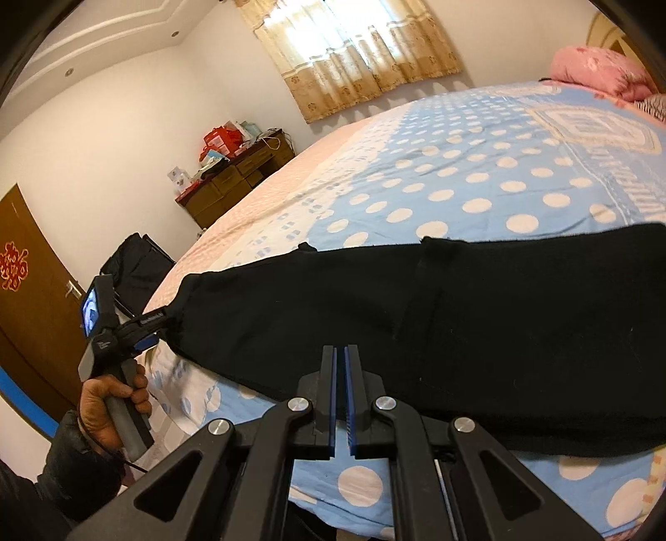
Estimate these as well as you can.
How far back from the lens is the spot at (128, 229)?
158.4cm
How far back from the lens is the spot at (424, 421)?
6.6cm
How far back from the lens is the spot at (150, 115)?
157.1cm
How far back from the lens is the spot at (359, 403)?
7.4cm
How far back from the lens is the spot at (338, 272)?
22.6cm
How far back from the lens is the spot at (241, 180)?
191.7cm
